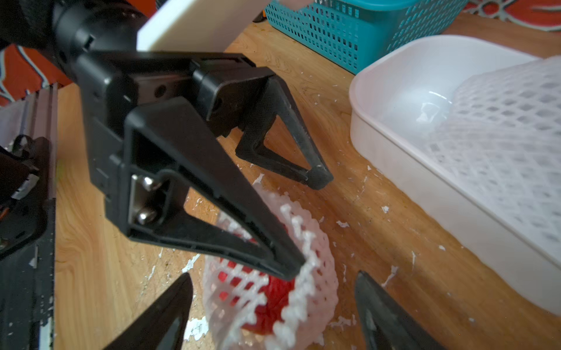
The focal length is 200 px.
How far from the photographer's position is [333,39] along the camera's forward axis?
30.0 cm

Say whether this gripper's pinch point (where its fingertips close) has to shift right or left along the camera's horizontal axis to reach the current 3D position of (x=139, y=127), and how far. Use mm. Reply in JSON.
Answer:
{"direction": "left", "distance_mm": 48}

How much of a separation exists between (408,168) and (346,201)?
0.063 metres

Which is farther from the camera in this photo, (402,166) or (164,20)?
(402,166)

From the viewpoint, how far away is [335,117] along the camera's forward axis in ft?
0.886

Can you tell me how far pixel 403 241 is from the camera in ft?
0.584

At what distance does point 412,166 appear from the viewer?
16.0 centimetres

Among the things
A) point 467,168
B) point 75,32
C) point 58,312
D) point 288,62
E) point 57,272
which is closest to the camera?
point 75,32

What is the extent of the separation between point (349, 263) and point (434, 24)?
0.348 meters

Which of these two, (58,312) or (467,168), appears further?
(58,312)

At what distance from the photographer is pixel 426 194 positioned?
0.165 meters

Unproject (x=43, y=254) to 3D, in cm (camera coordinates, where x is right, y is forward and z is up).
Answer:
(-26.3, 22.4, -9.0)

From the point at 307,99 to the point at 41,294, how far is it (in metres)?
0.376

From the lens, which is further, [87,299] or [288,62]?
[288,62]

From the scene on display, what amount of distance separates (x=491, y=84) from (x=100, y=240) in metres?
0.412

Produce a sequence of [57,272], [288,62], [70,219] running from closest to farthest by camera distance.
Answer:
[57,272], [70,219], [288,62]

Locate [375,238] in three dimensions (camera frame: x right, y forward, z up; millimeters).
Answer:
(94, 183, -59)

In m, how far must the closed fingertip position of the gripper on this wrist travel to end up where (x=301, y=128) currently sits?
0.086

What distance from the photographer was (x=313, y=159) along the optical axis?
13.9 cm

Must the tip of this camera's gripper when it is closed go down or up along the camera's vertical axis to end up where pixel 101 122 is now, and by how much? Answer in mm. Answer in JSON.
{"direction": "up", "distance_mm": 68}

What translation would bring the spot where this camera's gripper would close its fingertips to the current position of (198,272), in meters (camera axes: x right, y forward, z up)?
(-0.073, 0.093, -0.041)

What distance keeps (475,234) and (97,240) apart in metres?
0.359

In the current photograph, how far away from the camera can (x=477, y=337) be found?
0.139 m

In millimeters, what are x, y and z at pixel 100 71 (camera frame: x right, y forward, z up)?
(-62, 70, 33)

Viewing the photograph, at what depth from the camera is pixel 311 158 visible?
0.138 meters

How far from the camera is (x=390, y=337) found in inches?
2.71

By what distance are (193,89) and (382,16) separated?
0.236 meters
